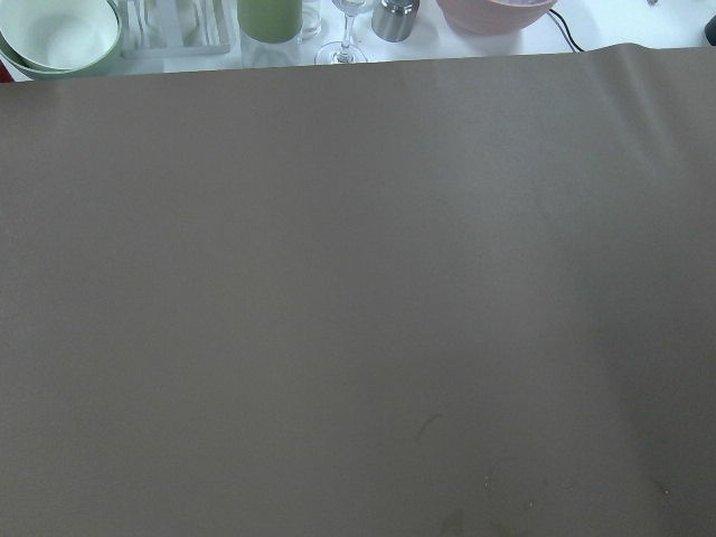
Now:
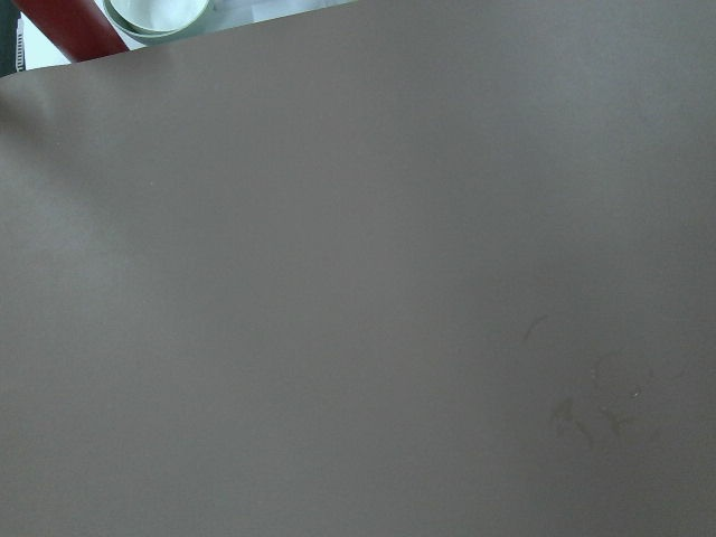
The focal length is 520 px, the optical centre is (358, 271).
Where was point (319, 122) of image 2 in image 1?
[216, 184]
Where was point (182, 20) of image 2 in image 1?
[84, 61]
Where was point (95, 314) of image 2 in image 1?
out of view
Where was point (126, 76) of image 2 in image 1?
[2, 109]
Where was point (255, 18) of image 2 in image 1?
[165, 69]
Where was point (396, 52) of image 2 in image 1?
[307, 122]
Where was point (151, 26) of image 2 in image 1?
[46, 62]
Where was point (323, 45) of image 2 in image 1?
[231, 106]
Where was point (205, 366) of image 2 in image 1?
[39, 454]
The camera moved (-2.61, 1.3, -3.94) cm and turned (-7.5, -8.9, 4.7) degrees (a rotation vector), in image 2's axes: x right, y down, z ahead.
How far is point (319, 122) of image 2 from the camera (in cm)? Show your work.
Same point in image 1: (216, 184)
Lens distortion: small
Corrected for the turn = (216, 184) rotated by (7.5, 8.9, -4.7) degrees = (288, 125)
Parallax in x = 288 - 319 = -31 px
Pixels from centre = 288 - 358 = -70 px
Depth = (focal length × move right - pixels from centre × move ahead) / parallax = (520 × (-2.61) - (-70) × (-3.94)) / (-31) = (-1357.2 - 275.8) / (-31) = -1633 / (-31) = 52.7 cm
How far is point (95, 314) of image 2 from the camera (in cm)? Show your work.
Same point in image 1: out of view, so can't triangulate
Depth ≈ 48.7 cm
